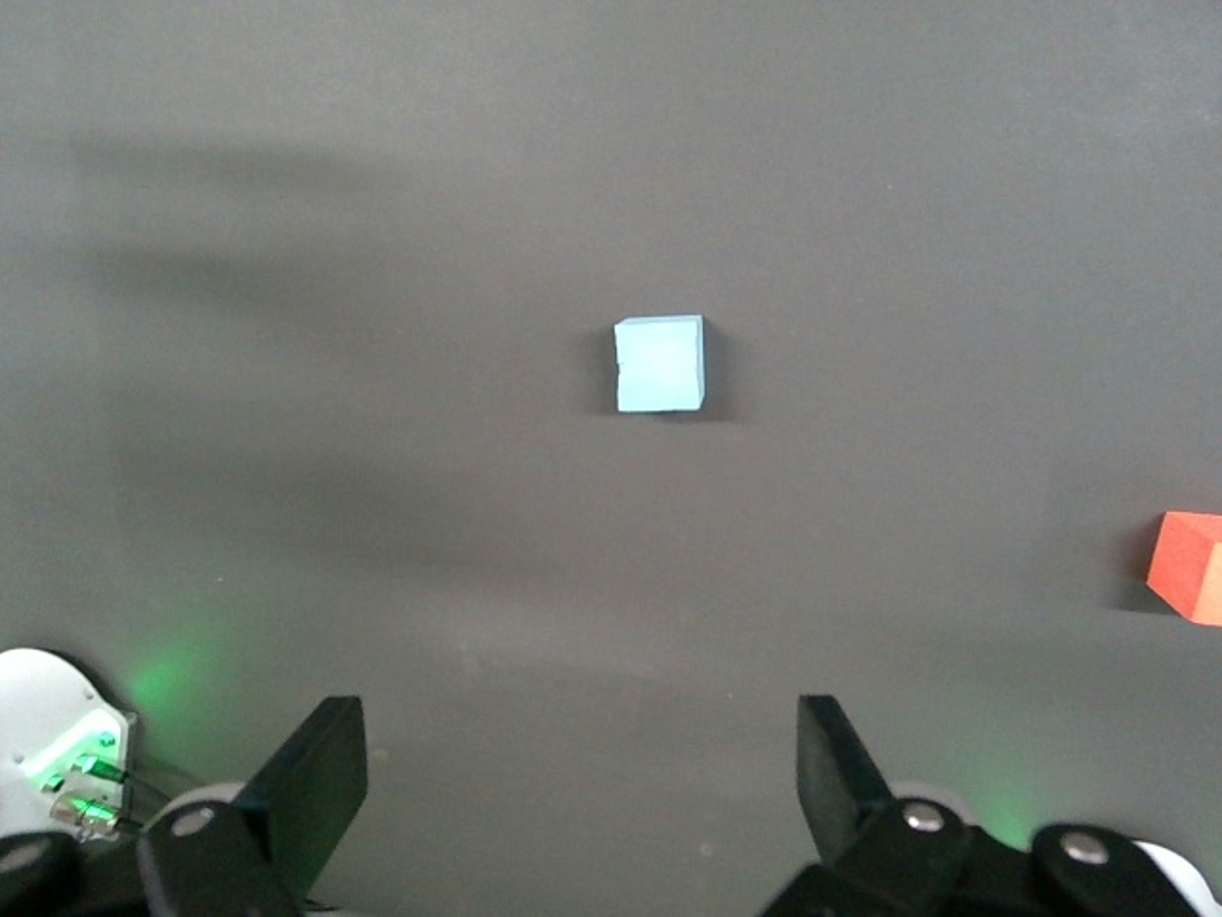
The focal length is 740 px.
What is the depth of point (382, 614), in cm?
66.9
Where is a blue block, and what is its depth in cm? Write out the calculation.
Location: (663, 365)
Edges: (658, 316), (661, 411)
Size in the image = sqrt((661 - 658)^2 + (411 - 316)^2) = 95 px
True size ≈ 6.7 cm
Depth = focal length * true size / size in the image = 740 * 6.7 / 95 = 52.2 cm
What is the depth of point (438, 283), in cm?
57.9
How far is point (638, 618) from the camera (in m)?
0.635
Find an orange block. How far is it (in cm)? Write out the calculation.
Location: (1188, 566)
Edges: (1183, 512), (1183, 618)
Size in the image = 618 - 512 = 106 px
True size ≈ 7.7 cm
Depth = focal length * true size / size in the image = 740 * 7.7 / 106 = 53.8 cm
